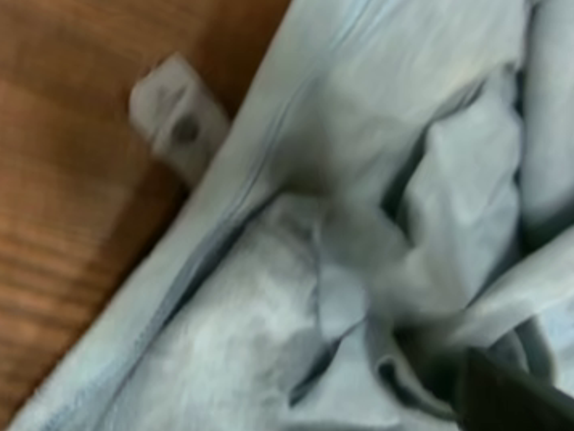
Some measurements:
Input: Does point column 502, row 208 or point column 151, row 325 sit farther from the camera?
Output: point column 502, row 208
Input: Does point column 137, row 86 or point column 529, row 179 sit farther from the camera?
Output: point column 529, row 179
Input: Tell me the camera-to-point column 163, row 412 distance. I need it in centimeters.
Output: around 14.6 centimetres
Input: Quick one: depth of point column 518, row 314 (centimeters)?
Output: around 14.7 centimetres
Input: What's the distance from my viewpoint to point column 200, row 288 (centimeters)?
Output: around 13.1 centimetres
